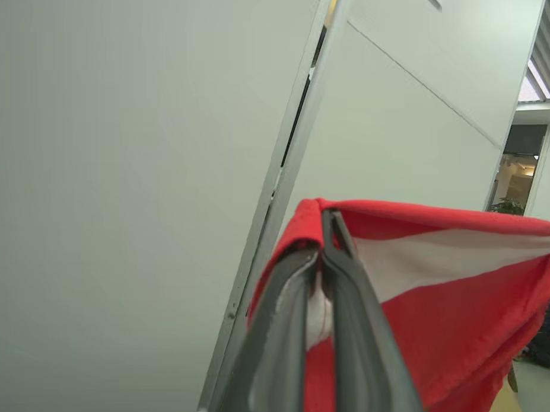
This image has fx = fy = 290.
Is point (x=118, y=64) or is point (x=251, y=31) the farther one from the camera?
A: point (x=118, y=64)
B: point (x=251, y=31)

B

between point (x=33, y=45) and point (x=67, y=159) which is further from camera
A: point (x=67, y=159)
B: point (x=33, y=45)

A

How far does point (x=105, y=18) lie from the point of view of this shot?
A: 41.0 cm
B: 25.4 cm
C: 9.7 cm
D: 15.7 cm

A

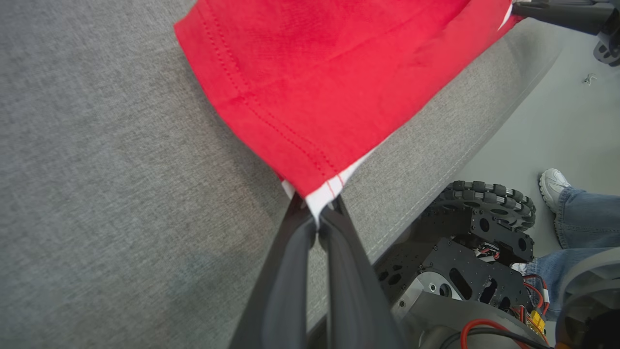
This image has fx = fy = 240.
Is point (x=235, y=163) or is point (x=307, y=106) the farther one from the camera?
A: point (x=307, y=106)
B: point (x=235, y=163)

A

between point (x=409, y=58) and point (x=231, y=218) which is further from camera
A: point (x=409, y=58)
B: point (x=231, y=218)

A

How far does point (x=499, y=102) lie from the point of view of this shot?
A: 36.3 cm
B: 22.5 cm

B

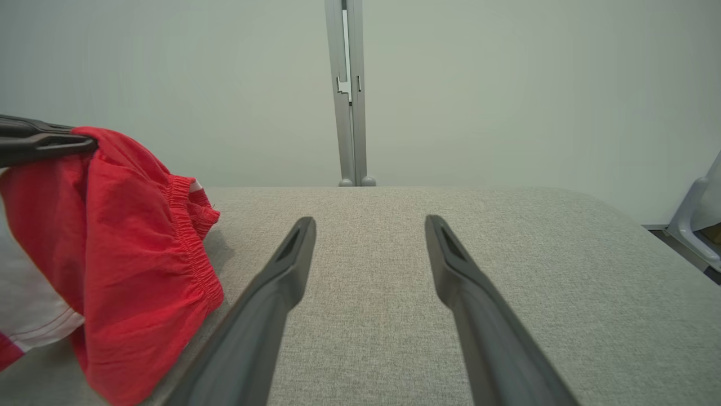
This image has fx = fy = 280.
Is point (x=449, y=67) or is point (x=664, y=348) the farther one from the camera?
A: point (x=449, y=67)
B: point (x=664, y=348)

A

between point (x=459, y=49) and point (x=631, y=292) which is further from camera
A: point (x=631, y=292)
B: point (x=459, y=49)

B

How far does point (x=252, y=233) lie from the point of view of this shot?
A: 14.9 cm
B: 32.0 cm

B

